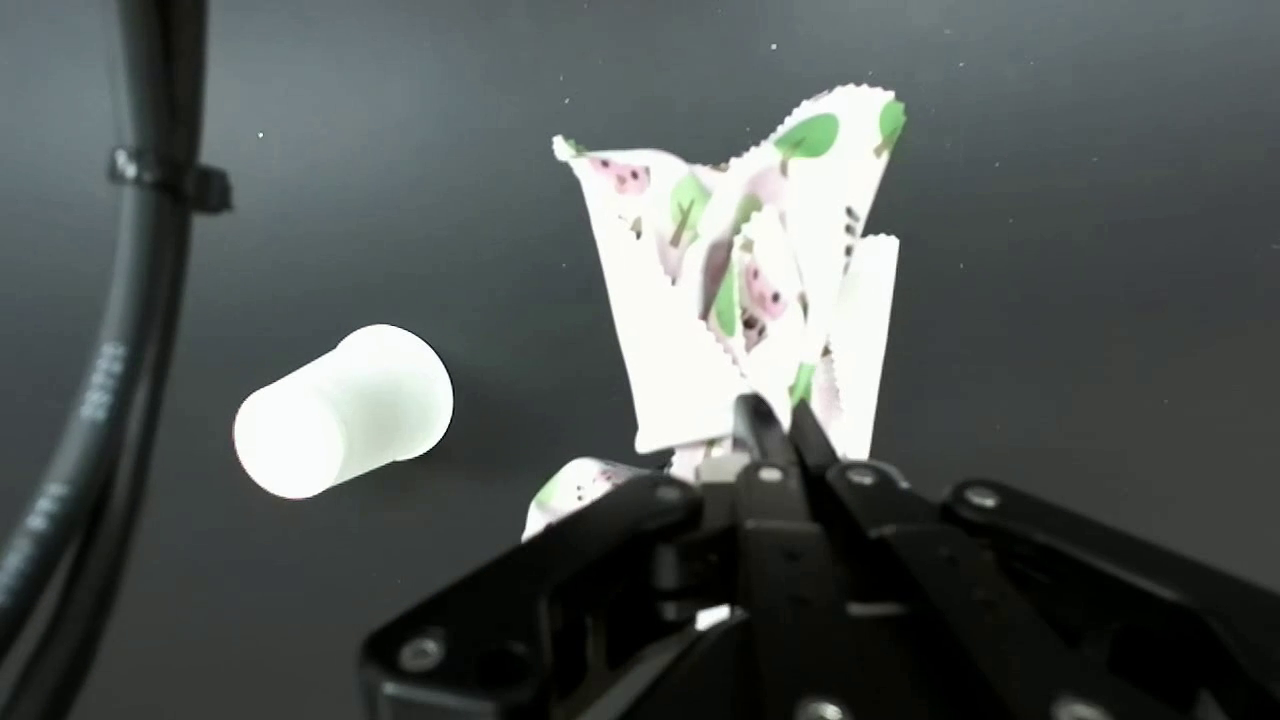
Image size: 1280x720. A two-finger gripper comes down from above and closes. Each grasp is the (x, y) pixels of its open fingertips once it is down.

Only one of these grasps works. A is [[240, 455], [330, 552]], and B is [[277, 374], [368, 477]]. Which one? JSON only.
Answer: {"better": "B", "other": "misses"}

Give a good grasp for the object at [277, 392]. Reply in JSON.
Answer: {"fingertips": [[284, 357], [362, 492]]}

